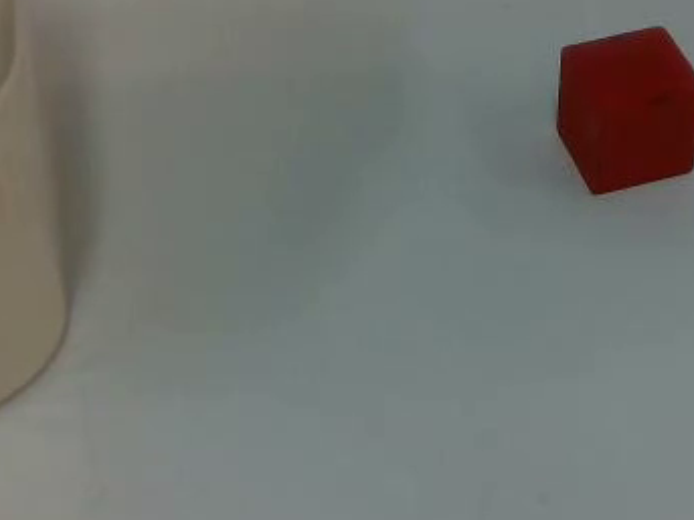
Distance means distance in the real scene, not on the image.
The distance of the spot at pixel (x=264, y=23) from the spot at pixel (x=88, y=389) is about 0.26 meters.
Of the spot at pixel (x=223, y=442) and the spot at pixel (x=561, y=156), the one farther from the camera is the spot at pixel (x=561, y=156).
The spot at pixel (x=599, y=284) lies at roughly 0.52 meters from the camera.
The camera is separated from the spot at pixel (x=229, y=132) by 0.61 meters.
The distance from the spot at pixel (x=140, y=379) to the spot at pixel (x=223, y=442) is 0.05 meters.
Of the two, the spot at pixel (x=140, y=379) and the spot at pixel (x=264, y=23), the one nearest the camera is the spot at pixel (x=140, y=379).
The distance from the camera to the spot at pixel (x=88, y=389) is 0.50 meters.
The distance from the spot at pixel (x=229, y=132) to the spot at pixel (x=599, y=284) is 0.20 meters.
